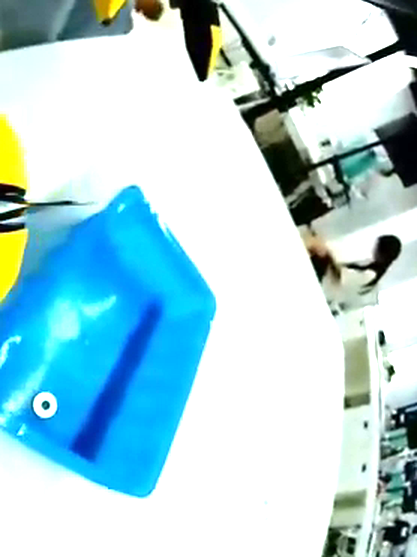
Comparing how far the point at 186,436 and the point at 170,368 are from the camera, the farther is the point at 186,436.
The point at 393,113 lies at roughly 334.9 cm from the camera.
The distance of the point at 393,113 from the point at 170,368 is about 460.0 cm.
